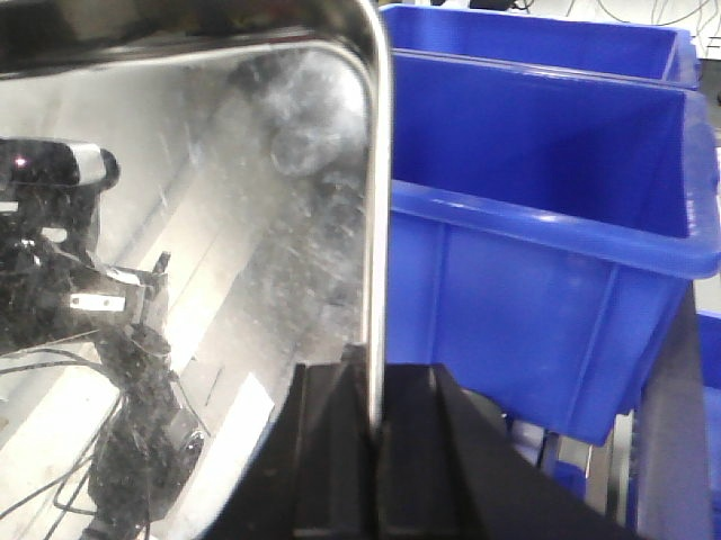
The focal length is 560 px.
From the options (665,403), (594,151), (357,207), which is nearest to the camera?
(357,207)

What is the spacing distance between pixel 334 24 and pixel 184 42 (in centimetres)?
5.3

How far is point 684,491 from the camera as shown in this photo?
0.301 metres

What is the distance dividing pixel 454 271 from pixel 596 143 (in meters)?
0.326

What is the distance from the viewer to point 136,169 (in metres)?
0.182

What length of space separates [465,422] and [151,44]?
15.2 cm

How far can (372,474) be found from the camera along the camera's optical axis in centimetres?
8.8

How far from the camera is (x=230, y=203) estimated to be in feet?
0.571

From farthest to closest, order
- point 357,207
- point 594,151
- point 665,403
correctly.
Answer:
point 594,151
point 665,403
point 357,207

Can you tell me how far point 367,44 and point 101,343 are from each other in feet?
0.399

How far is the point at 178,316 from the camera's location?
17.4 cm

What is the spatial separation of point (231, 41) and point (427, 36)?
78.8 cm

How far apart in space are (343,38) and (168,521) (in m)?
0.153

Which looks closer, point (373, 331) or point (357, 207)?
point (373, 331)

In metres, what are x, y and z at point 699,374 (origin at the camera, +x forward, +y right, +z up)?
(0.363, 0.221, -0.080)

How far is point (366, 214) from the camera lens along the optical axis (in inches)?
4.74

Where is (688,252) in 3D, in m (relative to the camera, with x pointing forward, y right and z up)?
(0.284, 0.167, -0.001)

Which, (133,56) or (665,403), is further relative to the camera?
(665,403)

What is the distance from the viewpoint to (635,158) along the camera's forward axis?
1.863 feet

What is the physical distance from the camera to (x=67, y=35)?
0.173 meters

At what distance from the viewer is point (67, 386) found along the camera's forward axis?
0.616ft

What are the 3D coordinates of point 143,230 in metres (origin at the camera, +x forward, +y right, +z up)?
(0.183, -0.070, 0.007)

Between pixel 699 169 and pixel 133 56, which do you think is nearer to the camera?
pixel 133 56
